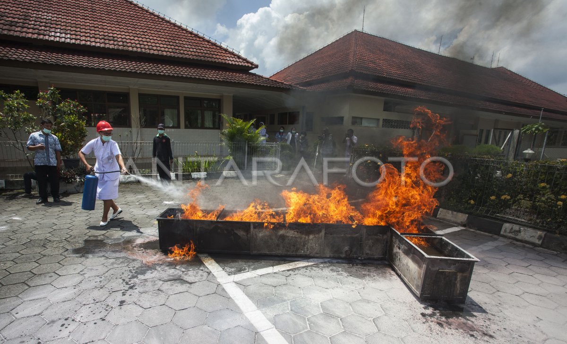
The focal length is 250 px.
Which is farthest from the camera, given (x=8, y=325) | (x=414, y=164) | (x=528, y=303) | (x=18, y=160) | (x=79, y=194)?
(x=18, y=160)

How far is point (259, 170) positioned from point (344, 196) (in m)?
6.81

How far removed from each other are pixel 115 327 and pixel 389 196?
14.1 ft

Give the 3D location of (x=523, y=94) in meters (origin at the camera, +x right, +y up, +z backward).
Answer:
(20.63, 6.65, -21.88)

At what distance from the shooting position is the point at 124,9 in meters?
14.1

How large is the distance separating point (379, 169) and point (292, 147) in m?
5.95

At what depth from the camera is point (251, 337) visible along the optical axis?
2.56 meters

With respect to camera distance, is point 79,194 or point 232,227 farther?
point 79,194

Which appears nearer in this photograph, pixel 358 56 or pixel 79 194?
pixel 79 194

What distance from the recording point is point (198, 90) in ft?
42.2

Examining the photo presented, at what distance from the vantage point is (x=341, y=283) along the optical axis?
358cm

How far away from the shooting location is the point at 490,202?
585 cm

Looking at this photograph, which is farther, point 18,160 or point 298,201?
point 18,160

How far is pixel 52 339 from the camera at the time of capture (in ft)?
7.95

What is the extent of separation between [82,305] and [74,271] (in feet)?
3.06

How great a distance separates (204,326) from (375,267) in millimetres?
2696

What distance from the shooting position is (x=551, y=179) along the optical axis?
195 inches

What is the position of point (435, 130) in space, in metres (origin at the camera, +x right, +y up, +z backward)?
(3.46, 0.94, -5.79)

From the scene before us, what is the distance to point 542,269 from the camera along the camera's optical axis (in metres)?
4.21

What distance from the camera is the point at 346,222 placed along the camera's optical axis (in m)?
4.19

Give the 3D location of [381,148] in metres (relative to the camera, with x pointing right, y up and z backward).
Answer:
(3.29, 0.78, -8.53)

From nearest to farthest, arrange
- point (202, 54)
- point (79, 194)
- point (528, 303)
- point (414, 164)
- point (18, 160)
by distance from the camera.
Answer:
point (528, 303) < point (414, 164) < point (79, 194) < point (18, 160) < point (202, 54)

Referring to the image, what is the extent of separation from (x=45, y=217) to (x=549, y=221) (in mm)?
10399
